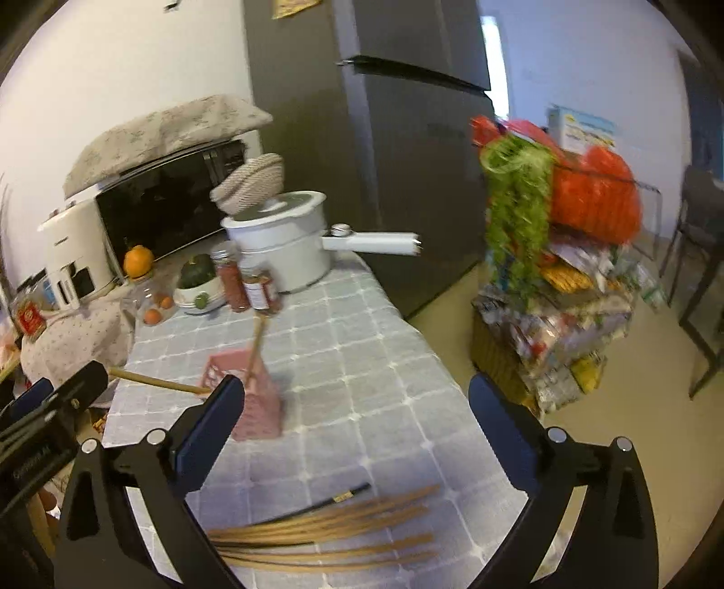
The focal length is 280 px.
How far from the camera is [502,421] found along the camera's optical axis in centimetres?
7.6

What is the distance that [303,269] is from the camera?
0.577 m

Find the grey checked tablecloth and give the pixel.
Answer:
[362,363]

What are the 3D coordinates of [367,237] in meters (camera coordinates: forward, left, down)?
(0.541, -0.021, -0.123)

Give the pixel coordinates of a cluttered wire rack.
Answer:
(566, 294)

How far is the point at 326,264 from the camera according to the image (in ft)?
2.063

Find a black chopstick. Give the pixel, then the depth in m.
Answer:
[335, 499], 0.238 m

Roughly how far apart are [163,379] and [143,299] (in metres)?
0.264

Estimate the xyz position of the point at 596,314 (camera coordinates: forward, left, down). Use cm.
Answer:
(36.8, -43.6, 2.6)

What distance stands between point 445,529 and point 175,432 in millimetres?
262

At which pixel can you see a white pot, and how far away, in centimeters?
(285,249), 53.3 centimeters

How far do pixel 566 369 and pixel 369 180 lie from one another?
66.3cm

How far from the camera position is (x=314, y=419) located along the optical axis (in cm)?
33.5

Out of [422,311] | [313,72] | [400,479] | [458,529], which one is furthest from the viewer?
[422,311]

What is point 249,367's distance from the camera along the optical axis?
0.283m

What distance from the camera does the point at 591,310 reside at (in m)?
0.366

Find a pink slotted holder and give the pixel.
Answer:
(248, 394)

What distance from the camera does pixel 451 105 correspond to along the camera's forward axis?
0.705 m

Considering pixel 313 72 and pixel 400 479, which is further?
pixel 313 72

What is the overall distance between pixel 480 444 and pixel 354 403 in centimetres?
16.9

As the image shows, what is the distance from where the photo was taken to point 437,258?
931mm
